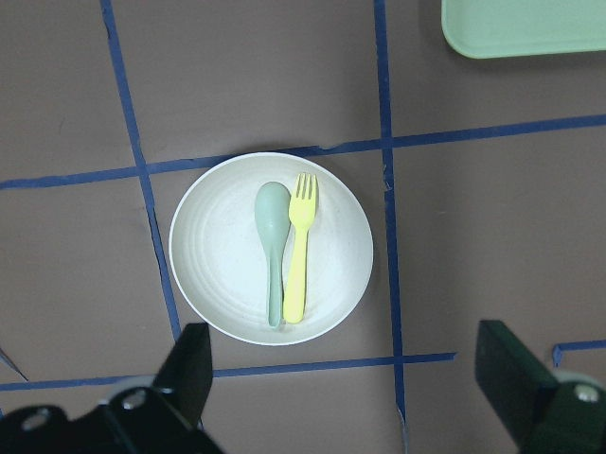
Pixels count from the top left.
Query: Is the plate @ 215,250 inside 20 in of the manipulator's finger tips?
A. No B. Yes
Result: B
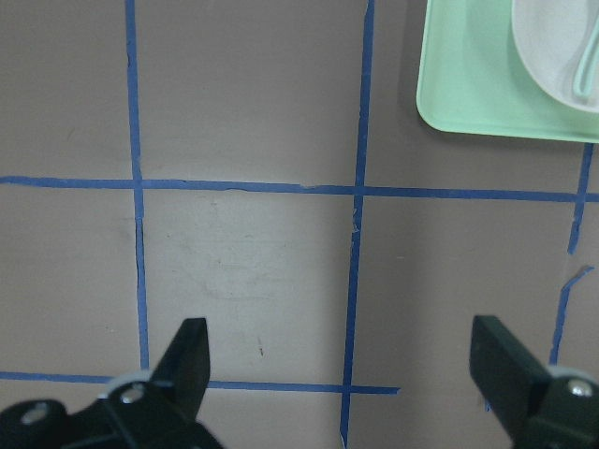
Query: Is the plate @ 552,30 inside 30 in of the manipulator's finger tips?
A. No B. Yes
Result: B
